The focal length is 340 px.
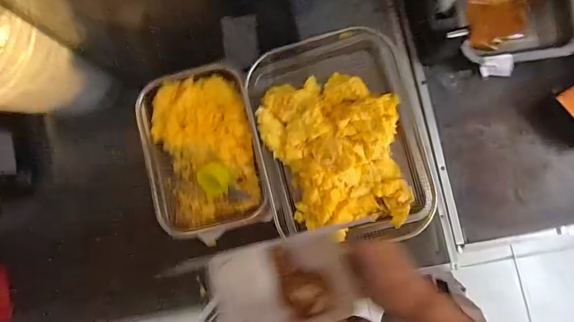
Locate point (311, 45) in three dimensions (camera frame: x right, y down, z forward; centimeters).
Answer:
(4.6, -21.9, 63.7)

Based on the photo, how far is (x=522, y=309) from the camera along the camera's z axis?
4.477 feet

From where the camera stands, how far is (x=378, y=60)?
0.627 meters

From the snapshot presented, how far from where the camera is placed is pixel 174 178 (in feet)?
2.163

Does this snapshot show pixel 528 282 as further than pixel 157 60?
Yes

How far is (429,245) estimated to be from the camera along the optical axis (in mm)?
617

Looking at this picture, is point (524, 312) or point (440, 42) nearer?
point (440, 42)

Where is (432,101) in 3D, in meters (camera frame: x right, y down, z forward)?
(0.272, -0.111, 0.630)

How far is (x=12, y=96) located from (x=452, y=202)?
742mm

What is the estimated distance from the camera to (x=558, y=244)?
1356mm

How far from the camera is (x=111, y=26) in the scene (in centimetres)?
64.8

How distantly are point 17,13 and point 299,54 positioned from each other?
42.4 centimetres

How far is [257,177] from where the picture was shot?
622mm

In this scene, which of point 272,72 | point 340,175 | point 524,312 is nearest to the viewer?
point 340,175

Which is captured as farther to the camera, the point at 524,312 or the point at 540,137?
the point at 524,312

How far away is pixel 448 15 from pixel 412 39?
3.04 inches

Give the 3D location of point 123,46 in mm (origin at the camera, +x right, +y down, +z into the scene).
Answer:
(-328, -230, 672)

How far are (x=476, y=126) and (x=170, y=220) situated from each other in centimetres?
59.7

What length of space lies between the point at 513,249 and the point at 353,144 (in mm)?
1201

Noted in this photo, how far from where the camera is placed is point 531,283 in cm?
136.8

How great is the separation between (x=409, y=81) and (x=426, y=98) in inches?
1.71

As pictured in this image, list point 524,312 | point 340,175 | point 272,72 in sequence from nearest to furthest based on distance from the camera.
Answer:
point 340,175, point 272,72, point 524,312

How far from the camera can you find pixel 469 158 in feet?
2.042
